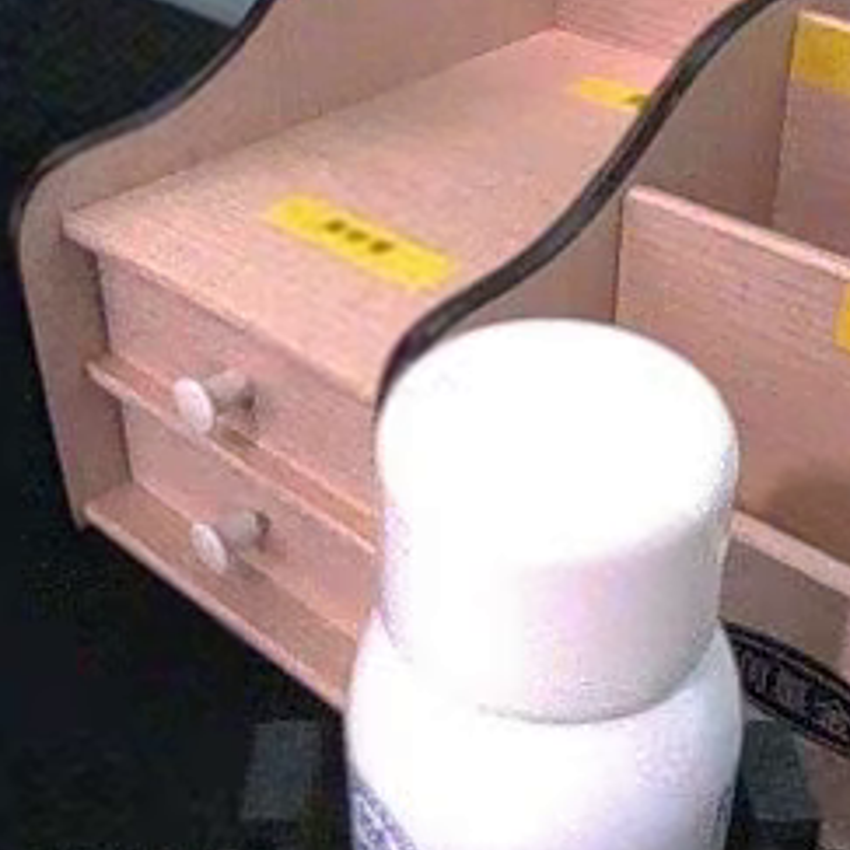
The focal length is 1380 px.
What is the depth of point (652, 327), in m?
0.28
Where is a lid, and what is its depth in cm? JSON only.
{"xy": [557, 459], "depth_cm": 12.9}
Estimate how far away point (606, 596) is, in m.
0.12
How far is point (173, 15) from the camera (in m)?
0.68
